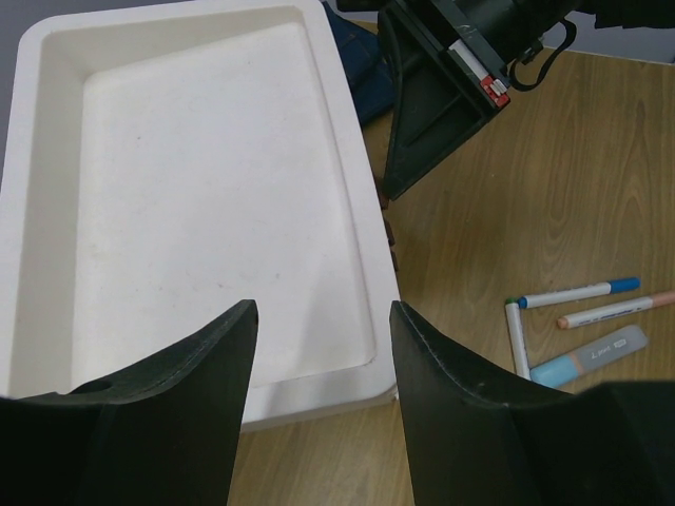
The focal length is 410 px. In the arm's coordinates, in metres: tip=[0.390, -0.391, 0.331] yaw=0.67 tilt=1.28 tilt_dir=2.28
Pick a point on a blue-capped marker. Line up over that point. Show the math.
Blue-capped marker: at (579, 293)
Where the gripper would land: (346, 345)
Offset right in the image ≈ 0.214 m
Offset up in the image ≈ 0.090 m
Image right, in the arm's axes = (cos(yaw), sin(yaw)) = (cos(0.67), sin(0.67)) = (0.784, 0.621)
Image up, in the arm's axes = (-sin(yaw), cos(yaw)) = (-0.621, 0.784)
Move = offset right × image right + offset up × image up = 0.214 × (0.784, 0.621) + 0.090 × (-0.621, 0.784) = (0.112, 0.203) m
New position = tip + move = (0.390, -0.391) + (0.112, 0.203) = (0.502, -0.188) m
Distance to move = √(0.112² + 0.203²) = 0.232 m
Lined up to begin with (within 0.02 m)? 0.232 ≥ 0.02, so no
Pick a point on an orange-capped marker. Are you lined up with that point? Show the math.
Orange-capped marker: at (616, 310)
Where the gripper would land: (346, 345)
Offset right in the image ≈ 0.246 m
Offset up in the image ≈ 0.071 m
Image right, in the arm's axes = (cos(yaw), sin(yaw)) = (cos(0.67), sin(0.67)) = (0.784, 0.621)
Image up, in the arm's axes = (-sin(yaw), cos(yaw)) = (-0.621, 0.784)
Move = offset right × image right + offset up × image up = 0.246 × (0.784, 0.621) + 0.071 × (-0.621, 0.784) = (0.149, 0.208) m
New position = tip + move = (0.390, -0.391) + (0.149, 0.208) = (0.539, -0.183) m
Distance to move = √(0.149² + 0.208²) = 0.256 m
Lined up (within 0.02 m)? 0.256 ≥ 0.02, so no
